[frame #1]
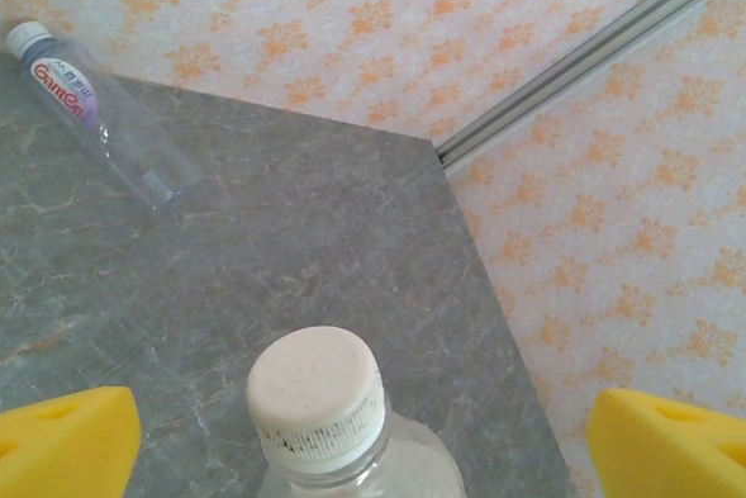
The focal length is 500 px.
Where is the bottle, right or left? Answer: left
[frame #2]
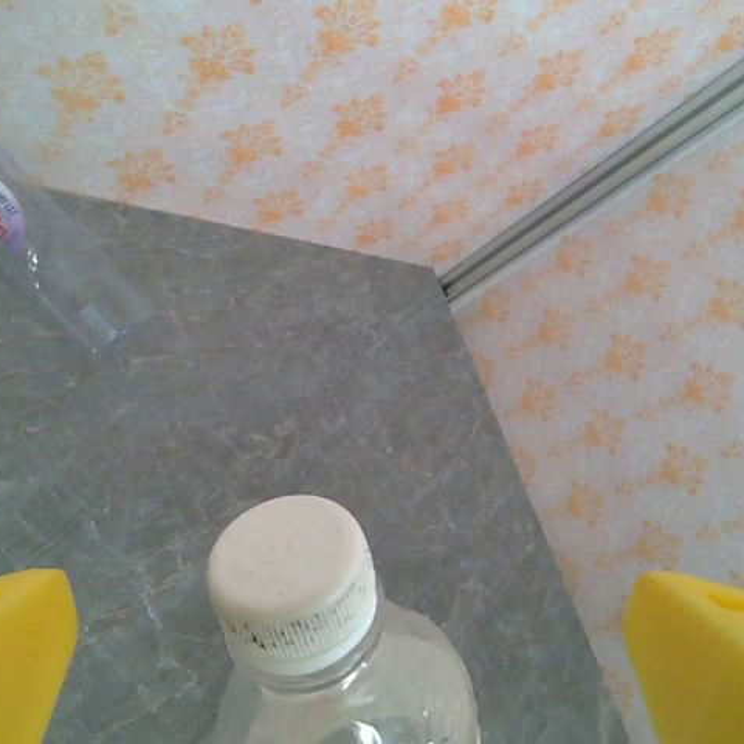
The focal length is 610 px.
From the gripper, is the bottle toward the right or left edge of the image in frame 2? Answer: left
